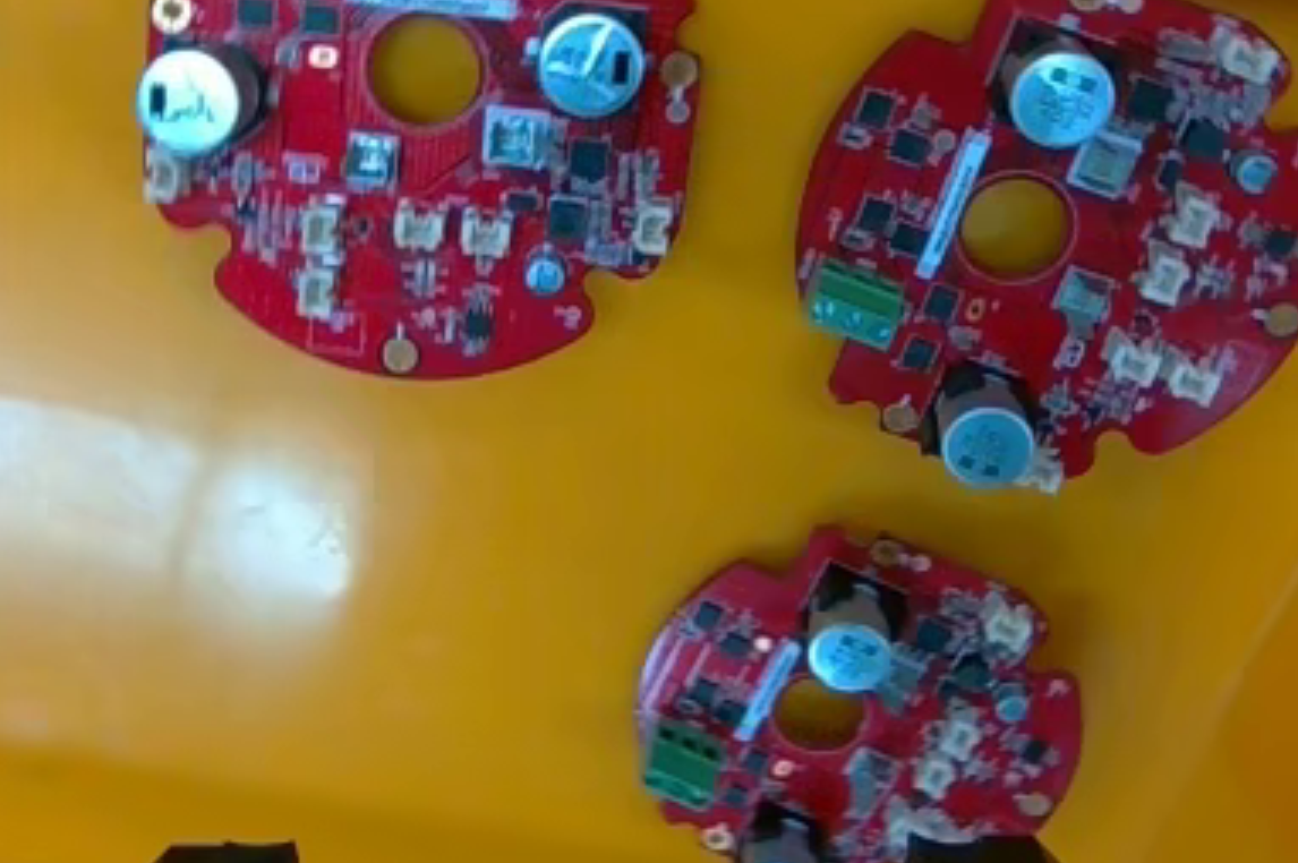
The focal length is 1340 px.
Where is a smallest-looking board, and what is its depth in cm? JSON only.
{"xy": [857, 725], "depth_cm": 28.3}
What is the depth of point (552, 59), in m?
0.205
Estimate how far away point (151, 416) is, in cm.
25.8
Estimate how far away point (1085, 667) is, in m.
0.285
